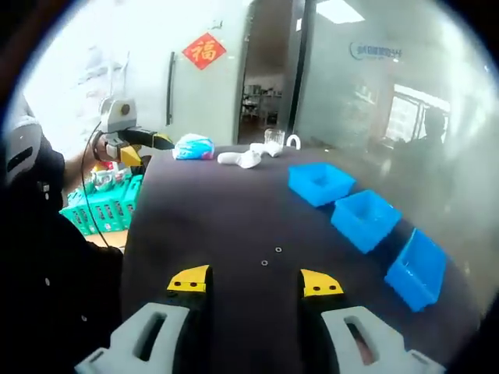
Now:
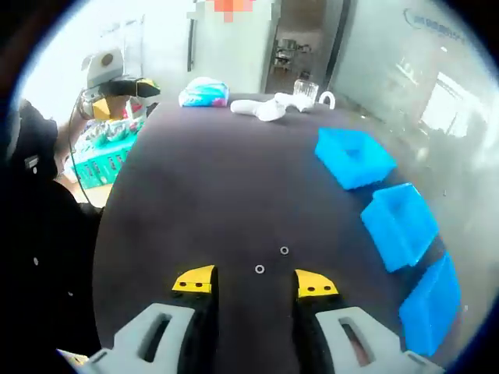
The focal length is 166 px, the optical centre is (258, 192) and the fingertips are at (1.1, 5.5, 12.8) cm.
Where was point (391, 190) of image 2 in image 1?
[351, 198]
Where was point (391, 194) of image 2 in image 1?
[351, 200]
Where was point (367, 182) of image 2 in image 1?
[333, 199]
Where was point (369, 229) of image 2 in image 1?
[338, 229]
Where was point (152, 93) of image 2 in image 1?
[166, 146]
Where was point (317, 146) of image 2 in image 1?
[289, 181]
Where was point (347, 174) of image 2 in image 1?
[314, 195]
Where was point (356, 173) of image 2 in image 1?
[322, 193]
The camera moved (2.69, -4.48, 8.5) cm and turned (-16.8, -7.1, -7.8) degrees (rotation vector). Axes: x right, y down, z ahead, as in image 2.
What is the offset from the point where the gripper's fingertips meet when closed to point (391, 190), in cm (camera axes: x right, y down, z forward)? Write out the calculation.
Match in image 1: (351, 198)
Lens distortion: too large to triangulate
Depth by eye ≈ 20.5 cm
Right of the camera ≈ 21.7 cm
Down from the camera ≈ -0.3 cm
Offset = (right, down, depth) - fingertips = (21.7, -0.3, 20.5) - (1.1, 5.5, 12.8) = (20.6, -5.8, 7.7) cm
If I closed now, would that point be between the fingertips? no
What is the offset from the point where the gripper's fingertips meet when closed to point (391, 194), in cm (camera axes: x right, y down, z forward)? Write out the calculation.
Match in image 1: (351, 200)
Lens distortion: too large to triangulate
Depth by eye ≈ 21.2 cm
Right of the camera ≈ 22.2 cm
Down from the camera ≈ 0.4 cm
Offset = (right, down, depth) - fingertips = (22.2, 0.4, 21.2) - (1.1, 5.5, 12.8) = (21.1, -5.1, 8.4) cm
If I closed now, would that point be between the fingertips? no
